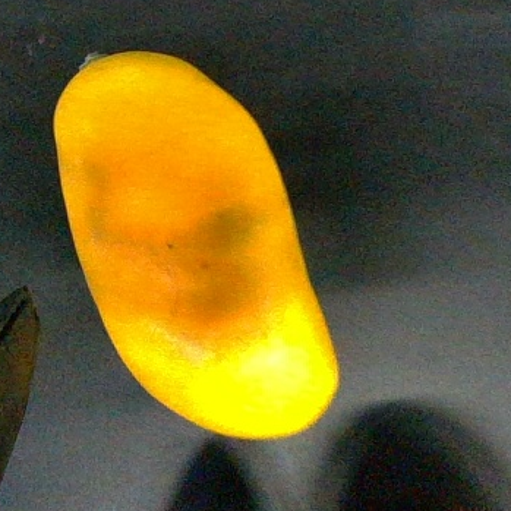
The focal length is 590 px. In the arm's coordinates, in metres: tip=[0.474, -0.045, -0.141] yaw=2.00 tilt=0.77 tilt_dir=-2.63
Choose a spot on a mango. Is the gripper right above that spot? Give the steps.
Mango: at (186, 236)
Going straight down, the gripper lands at: (261, 305)
Error right in the picture ≈ -0.018 m
Error up in the picture ≈ 0.017 m
Picture right, in the arm's axes = (cos(yaw), sin(yaw)) = (cos(2.00), sin(2.00)) = (-0.416, 0.909)
Picture up, in the arm's axes = (-sin(yaw), cos(yaw)) = (-0.909, -0.416)
Move = error right × picture right + error up × picture up = -0.018 × (-0.416, 0.909) + 0.017 × (-0.909, -0.416) = (-0.008, -0.023) m
Goal = tip + move = (0.474, -0.045) + (-0.008, -0.023) = (0.466, -0.068) m
Length of the move = √((-0.008)² + (-0.023)²) = 0.024 m
Lined up (within 0.02 m)? 0.024 ≥ 0.02, so no
